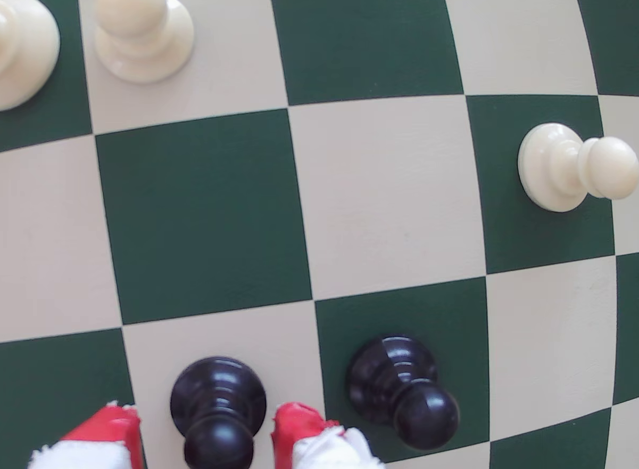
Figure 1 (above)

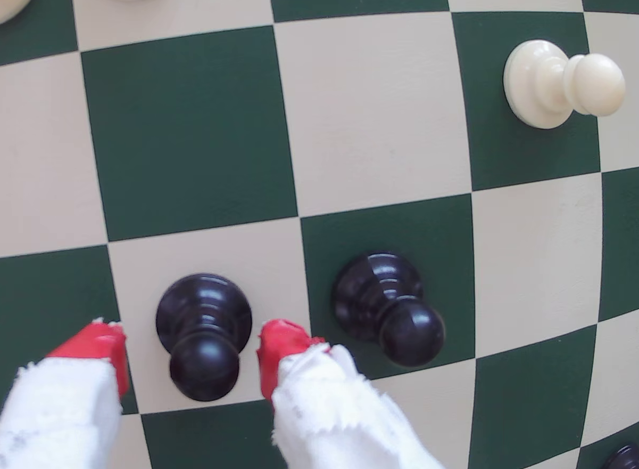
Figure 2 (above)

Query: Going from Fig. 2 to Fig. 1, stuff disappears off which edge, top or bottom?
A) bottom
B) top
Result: A)
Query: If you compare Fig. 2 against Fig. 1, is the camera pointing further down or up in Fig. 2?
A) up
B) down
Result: B)
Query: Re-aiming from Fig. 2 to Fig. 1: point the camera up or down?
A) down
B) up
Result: B)
